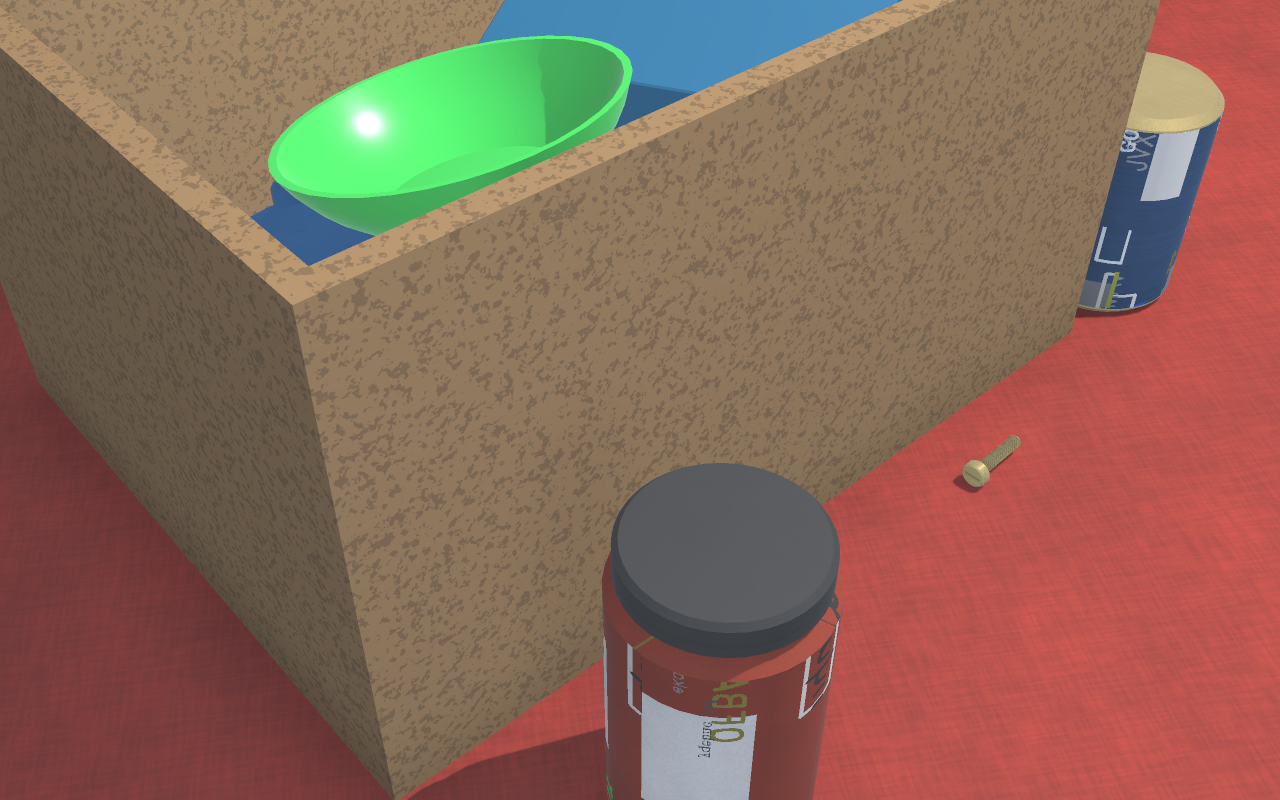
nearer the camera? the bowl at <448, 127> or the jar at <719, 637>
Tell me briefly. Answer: The jar.
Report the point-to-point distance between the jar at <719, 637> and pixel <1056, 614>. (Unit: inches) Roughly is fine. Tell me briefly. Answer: Just about 9 inches.
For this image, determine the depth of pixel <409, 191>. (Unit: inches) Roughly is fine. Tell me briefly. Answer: 17 inches or so.
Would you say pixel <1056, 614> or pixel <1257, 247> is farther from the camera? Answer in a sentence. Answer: The farther one is pixel <1257, 247>.
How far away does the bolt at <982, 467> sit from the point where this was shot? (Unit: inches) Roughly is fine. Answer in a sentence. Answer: That's 23 inches.
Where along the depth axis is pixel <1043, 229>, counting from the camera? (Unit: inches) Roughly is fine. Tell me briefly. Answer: Around 24 inches.
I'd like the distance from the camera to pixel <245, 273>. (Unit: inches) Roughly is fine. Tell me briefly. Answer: Estimated at 14 inches.
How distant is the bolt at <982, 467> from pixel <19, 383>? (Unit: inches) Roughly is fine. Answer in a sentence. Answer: I'd say 18 inches.
